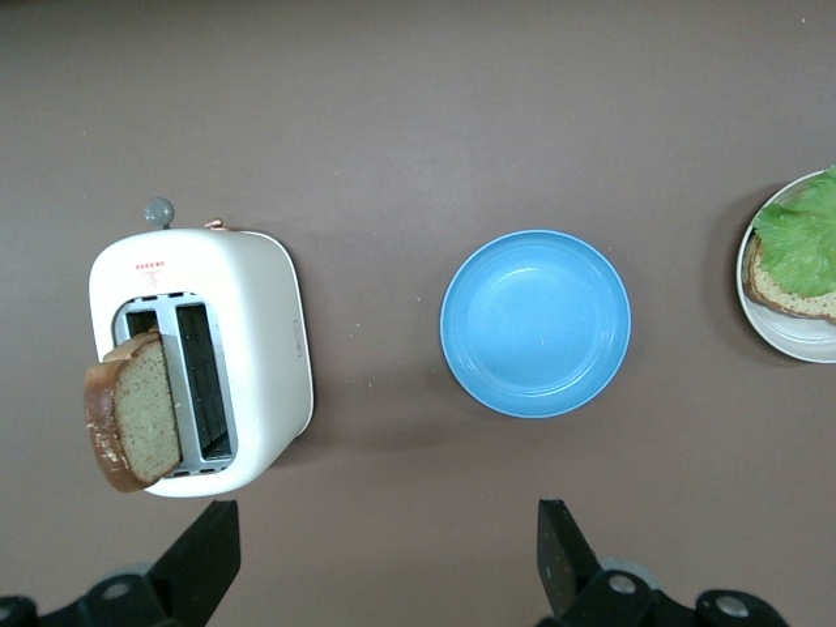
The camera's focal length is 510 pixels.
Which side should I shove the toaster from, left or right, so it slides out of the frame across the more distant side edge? left
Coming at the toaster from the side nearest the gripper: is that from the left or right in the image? right
